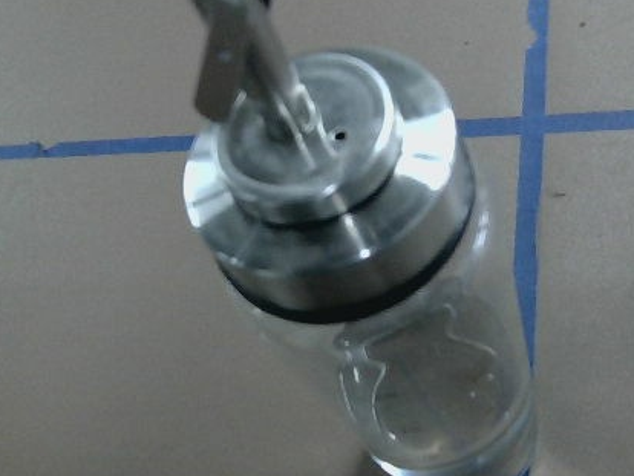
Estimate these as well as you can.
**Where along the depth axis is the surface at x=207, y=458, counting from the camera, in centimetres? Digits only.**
28.2

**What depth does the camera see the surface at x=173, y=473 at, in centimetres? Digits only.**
28.3

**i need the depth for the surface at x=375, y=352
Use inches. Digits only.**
5.8

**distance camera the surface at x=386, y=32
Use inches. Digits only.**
14.6

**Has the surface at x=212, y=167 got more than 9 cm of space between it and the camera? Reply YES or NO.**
YES.

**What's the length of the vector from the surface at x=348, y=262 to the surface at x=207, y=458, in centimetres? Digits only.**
19.0

